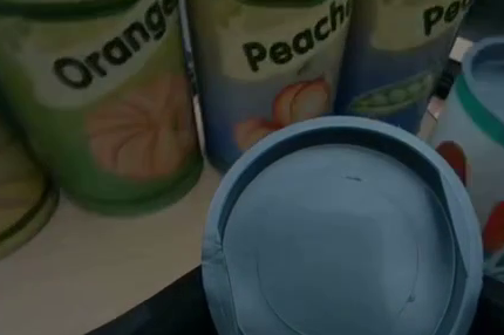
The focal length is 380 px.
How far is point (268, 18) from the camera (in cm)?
12.5
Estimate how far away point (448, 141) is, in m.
0.14
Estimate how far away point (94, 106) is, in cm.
12.4
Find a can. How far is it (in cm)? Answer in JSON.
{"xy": [268, 42], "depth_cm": 13.3}
